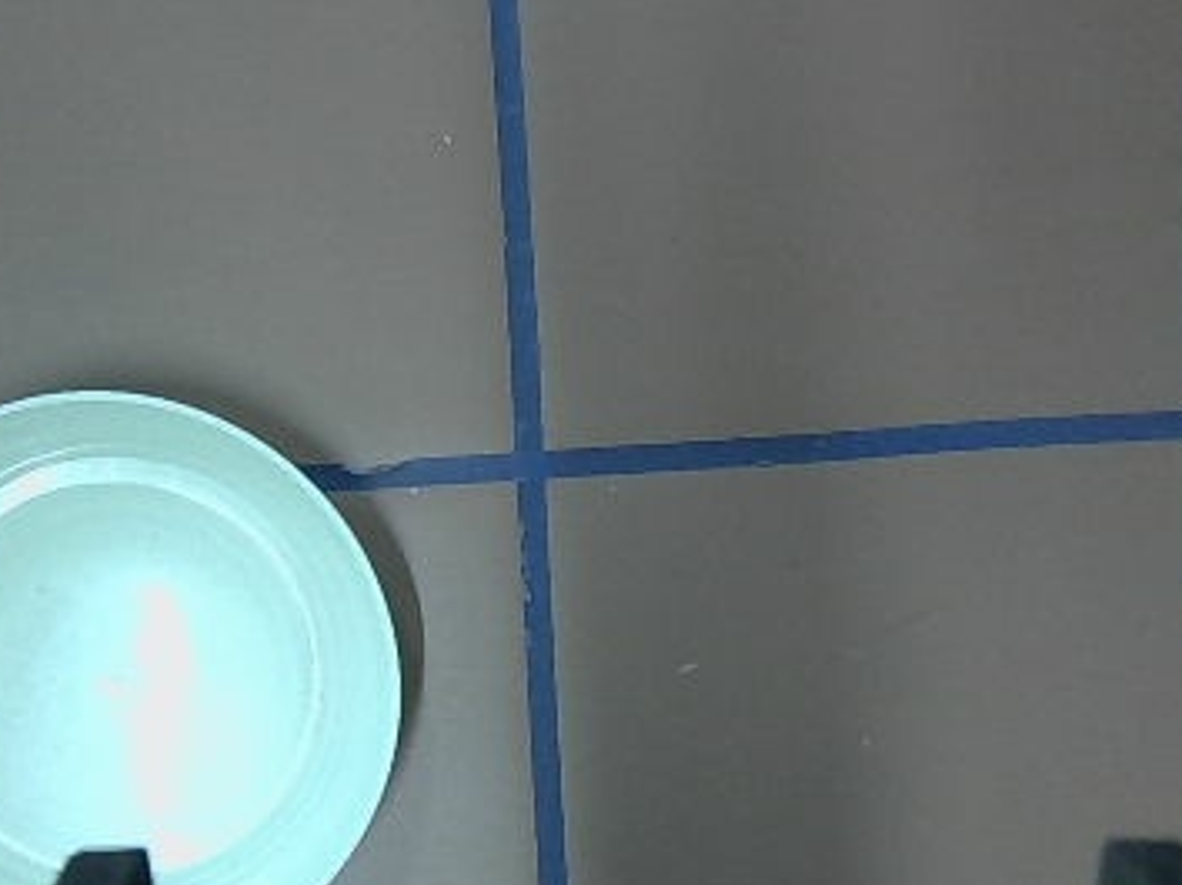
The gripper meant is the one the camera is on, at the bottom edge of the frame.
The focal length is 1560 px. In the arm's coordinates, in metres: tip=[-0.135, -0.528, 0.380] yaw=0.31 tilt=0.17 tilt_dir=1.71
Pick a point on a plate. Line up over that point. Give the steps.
Plate: pixel (95, 629)
Where the gripper would land: (539, 569)
Offset right in the image ≈ -0.151 m
Offset up in the image ≈ -0.019 m
Image right, in the arm's axes = (cos(yaw), sin(yaw)) = (cos(0.31), sin(0.31)) = (0.952, 0.305)
Image up, in the arm's axes = (-sin(yaw), cos(yaw)) = (-0.305, 0.952)
Move = offset right × image right + offset up × image up = -0.151 × (0.952, 0.305) + (-0.019) × (-0.305, 0.952) = (-0.138, -0.064) m
Target = tip + move = (-0.135, -0.528) + (-0.138, -0.064) = (-0.273, -0.592) m
Length of the move = √((-0.138)² + (-0.064)²) = 0.152 m
Lined up before the move (within 0.02 m)? 0.152 ≥ 0.02, so no
